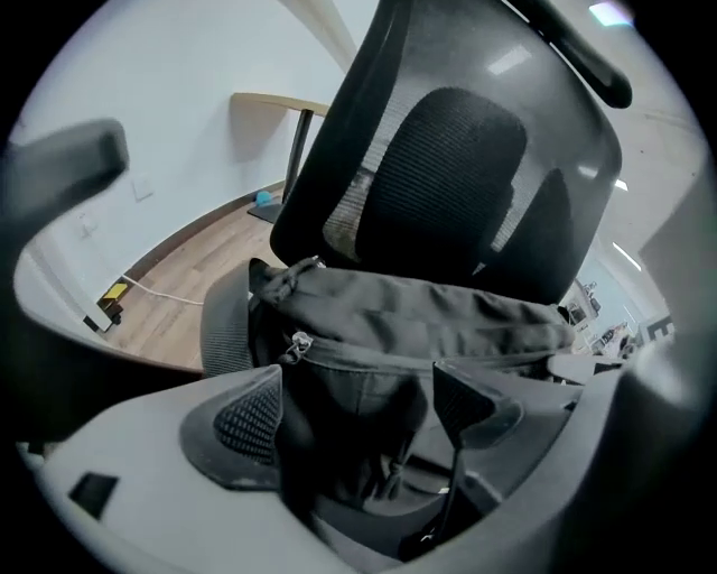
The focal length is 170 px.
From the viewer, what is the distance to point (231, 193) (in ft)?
2.668

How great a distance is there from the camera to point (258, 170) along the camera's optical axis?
0.929 m

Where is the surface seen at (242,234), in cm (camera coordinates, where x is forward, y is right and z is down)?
(80.6, -63.6, -27.5)

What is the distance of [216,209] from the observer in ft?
2.474

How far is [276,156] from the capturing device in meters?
1.005

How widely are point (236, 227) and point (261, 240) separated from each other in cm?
19.0

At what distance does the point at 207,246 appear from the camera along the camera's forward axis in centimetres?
67.2

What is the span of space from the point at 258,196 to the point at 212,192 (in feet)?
1.201

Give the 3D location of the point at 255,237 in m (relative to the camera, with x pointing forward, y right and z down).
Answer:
(0.839, -0.567, -0.265)

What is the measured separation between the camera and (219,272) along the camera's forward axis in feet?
2.008

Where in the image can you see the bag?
(426, 309)

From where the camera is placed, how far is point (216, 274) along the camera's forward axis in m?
0.604

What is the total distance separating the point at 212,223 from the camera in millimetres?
769
